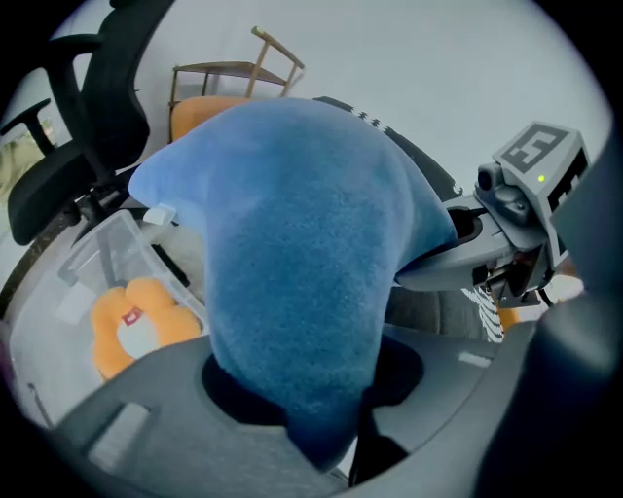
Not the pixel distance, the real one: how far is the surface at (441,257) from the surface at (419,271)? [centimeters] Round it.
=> 2 cm
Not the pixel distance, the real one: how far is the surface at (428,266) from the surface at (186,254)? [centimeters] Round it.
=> 75 cm
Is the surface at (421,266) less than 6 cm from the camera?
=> no
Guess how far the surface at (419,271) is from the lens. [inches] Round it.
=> 4 in
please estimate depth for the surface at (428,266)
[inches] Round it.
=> 3 in
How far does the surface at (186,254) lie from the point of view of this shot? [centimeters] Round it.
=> 52 cm
